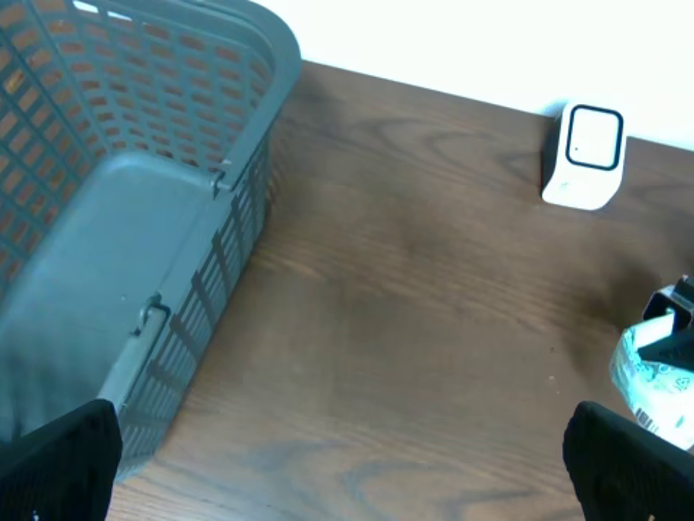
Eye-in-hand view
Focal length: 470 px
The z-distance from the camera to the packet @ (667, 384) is 398 mm.
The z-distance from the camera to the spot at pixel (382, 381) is 548 mm.
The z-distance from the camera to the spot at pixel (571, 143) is 618 mm.
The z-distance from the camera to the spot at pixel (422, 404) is 541 mm.
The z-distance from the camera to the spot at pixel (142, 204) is 586 mm.
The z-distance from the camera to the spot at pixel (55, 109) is 493 mm.
